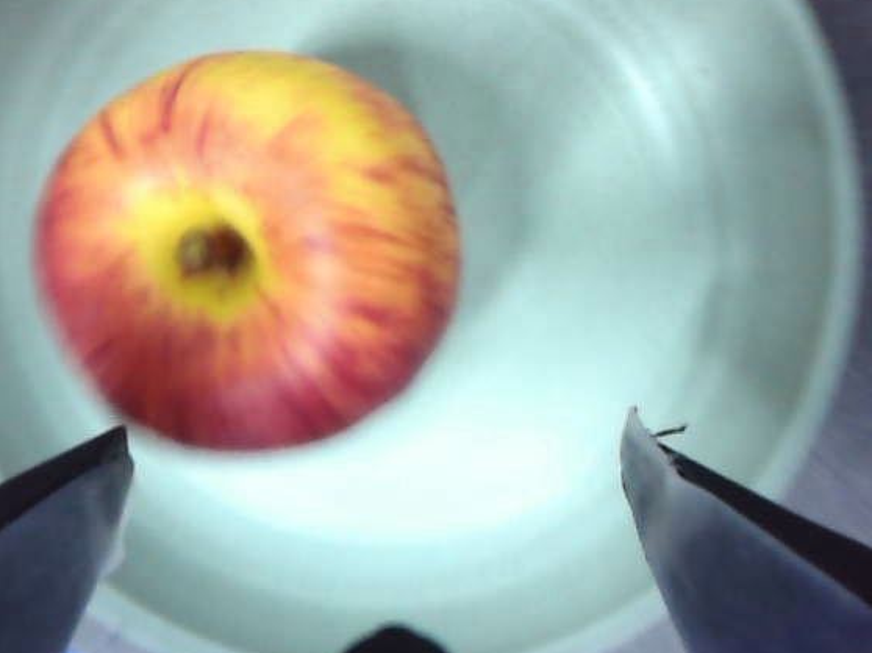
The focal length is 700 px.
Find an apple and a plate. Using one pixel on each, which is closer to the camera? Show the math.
Apple: pixel (249, 227), depth ~ 9.9 cm
Plate: pixel (627, 99), depth ~ 14.9 cm
Comparison: 9.9 < 14.9
Closer to the camera: apple
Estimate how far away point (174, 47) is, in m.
0.157
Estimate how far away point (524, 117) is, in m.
0.154
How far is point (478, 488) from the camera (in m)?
0.175
